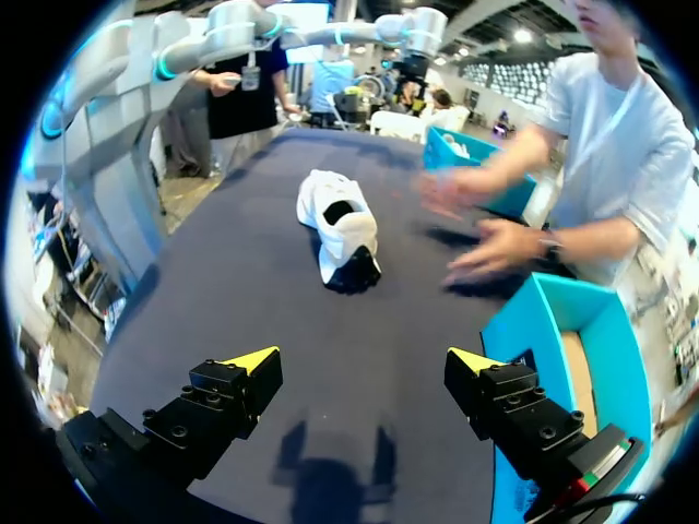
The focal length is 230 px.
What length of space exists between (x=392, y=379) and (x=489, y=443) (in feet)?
0.567

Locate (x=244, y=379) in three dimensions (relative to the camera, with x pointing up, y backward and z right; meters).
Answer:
(-0.045, -0.075, -0.048)

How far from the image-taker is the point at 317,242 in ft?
1.377

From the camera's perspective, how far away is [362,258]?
1.008 feet

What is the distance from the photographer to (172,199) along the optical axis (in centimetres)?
180.3

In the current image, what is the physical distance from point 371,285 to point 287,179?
0.412 m

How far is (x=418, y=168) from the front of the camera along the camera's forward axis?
2.434ft

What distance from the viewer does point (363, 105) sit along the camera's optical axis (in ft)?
7.961

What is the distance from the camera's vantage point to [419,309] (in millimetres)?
348

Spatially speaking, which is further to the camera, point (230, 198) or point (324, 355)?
point (230, 198)

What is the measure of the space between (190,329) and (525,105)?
7.300 metres

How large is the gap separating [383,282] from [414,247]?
0.117 meters

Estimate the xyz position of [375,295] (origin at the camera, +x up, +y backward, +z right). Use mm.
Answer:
(-42, -357, 16)

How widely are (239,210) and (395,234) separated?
0.361m

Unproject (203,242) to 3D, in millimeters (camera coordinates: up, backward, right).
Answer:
(52, -383, -328)

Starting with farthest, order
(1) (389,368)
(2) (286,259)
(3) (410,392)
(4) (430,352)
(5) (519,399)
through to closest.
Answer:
1. (2) (286,259)
2. (4) (430,352)
3. (1) (389,368)
4. (3) (410,392)
5. (5) (519,399)

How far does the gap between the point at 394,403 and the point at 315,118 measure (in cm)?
394.1

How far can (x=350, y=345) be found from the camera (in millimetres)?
295

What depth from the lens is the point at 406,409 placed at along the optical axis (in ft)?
0.793

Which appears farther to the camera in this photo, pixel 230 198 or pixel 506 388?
pixel 230 198

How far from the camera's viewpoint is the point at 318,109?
9.168 ft

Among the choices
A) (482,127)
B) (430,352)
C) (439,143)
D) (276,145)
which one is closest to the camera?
(430,352)

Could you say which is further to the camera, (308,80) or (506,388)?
(308,80)
